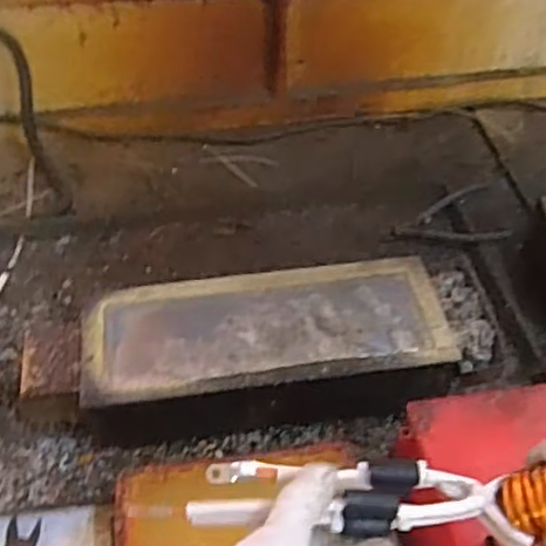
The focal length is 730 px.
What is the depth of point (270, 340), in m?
0.677
